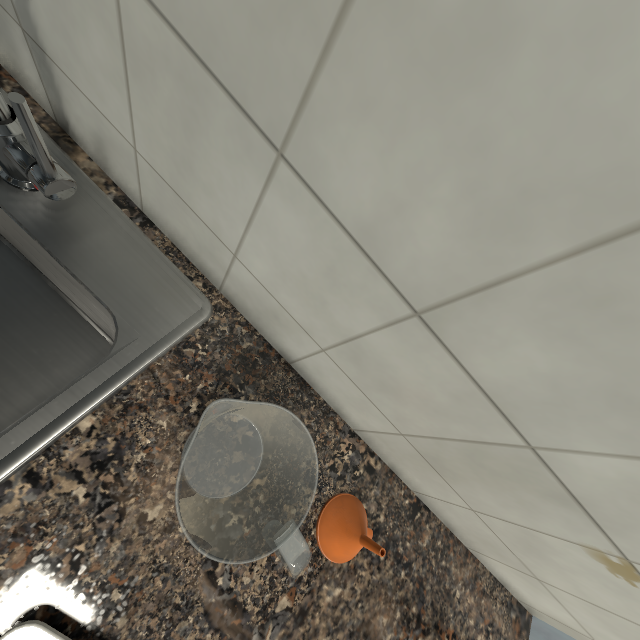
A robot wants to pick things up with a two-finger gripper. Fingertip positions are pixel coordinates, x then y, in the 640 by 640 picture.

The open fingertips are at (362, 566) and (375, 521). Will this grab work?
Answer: Yes

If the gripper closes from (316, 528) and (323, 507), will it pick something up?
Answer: No

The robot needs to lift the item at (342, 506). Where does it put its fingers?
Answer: [[358, 555], [368, 526]]

